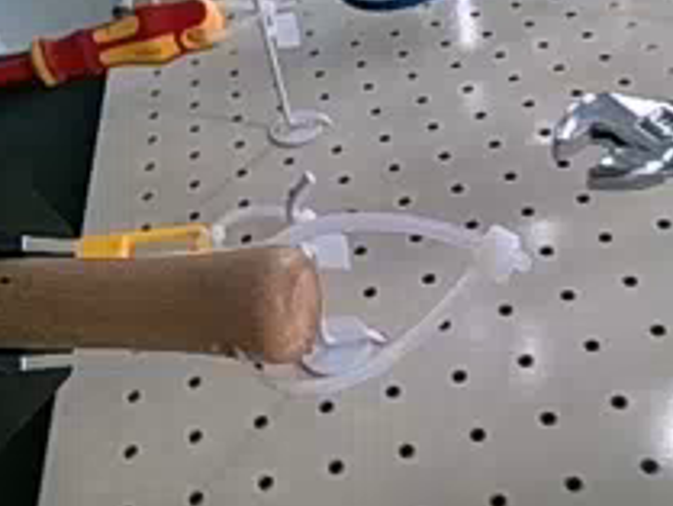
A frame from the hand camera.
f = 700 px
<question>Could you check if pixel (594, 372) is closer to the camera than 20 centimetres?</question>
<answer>no</answer>
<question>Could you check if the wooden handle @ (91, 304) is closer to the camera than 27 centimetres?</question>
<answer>yes</answer>
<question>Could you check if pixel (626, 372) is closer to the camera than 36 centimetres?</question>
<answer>yes</answer>
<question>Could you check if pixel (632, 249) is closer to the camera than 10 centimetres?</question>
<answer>no</answer>
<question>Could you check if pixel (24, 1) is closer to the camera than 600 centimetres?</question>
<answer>yes</answer>
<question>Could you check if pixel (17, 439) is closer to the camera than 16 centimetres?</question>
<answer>no</answer>
